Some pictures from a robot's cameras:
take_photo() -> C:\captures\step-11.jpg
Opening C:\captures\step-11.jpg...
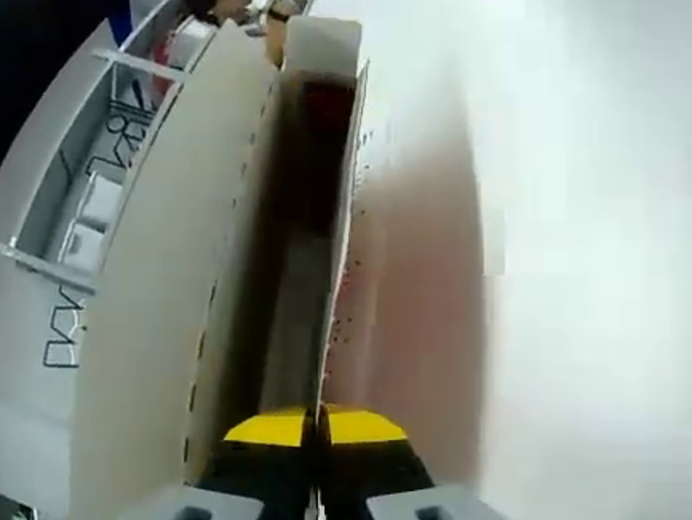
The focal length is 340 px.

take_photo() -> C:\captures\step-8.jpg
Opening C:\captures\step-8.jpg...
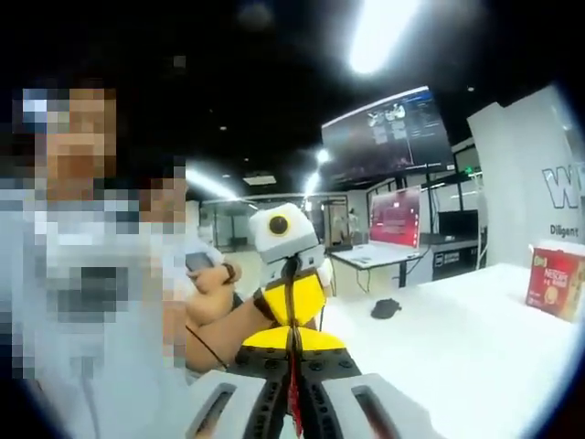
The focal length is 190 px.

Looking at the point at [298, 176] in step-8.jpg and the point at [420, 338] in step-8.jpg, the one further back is the point at [298, 176] in step-8.jpg.
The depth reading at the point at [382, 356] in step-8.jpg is eleven inches.
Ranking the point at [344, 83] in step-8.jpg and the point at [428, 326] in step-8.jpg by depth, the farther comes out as the point at [344, 83] in step-8.jpg.
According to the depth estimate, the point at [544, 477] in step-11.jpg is three inches from the camera.
